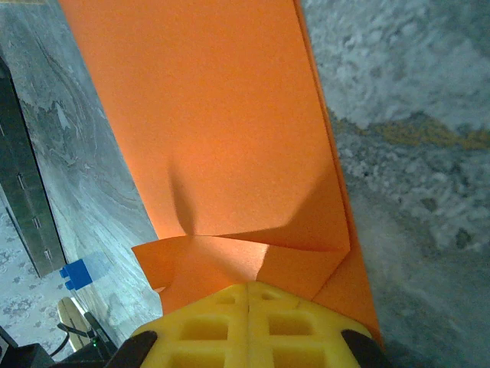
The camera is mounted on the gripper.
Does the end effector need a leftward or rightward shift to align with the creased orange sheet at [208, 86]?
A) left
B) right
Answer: A) left
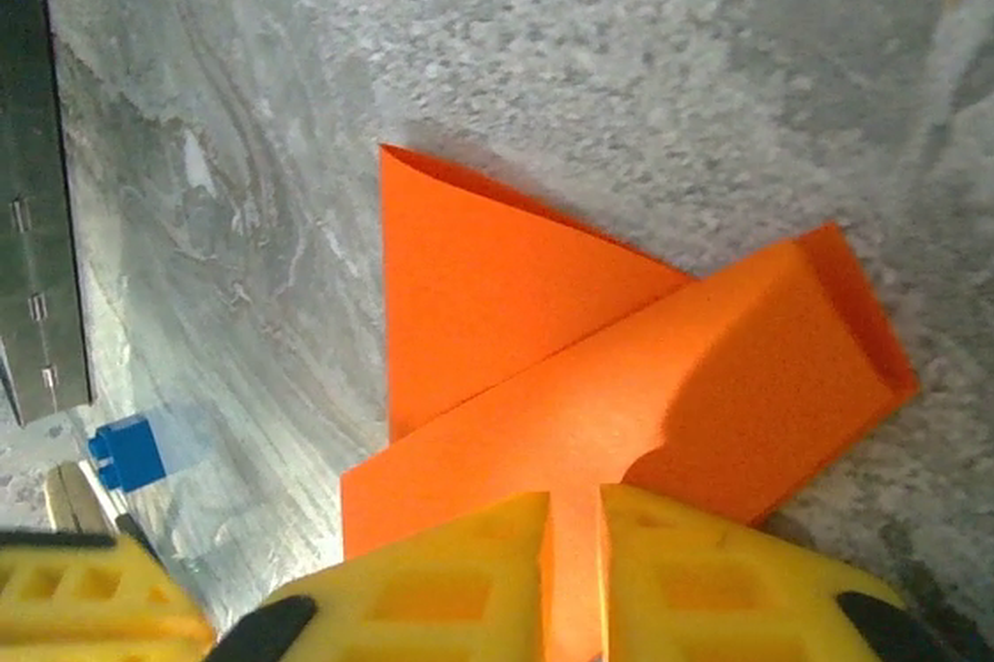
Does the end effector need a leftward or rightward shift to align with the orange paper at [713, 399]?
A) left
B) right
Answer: B) right
